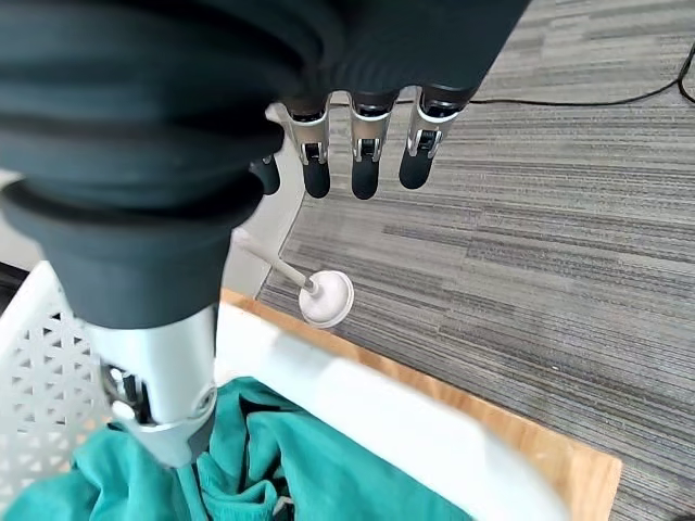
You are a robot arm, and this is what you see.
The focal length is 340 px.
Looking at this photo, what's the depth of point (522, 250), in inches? Around 23.0 in.
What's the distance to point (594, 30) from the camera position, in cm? It's 68.4 cm away.
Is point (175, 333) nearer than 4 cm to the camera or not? no
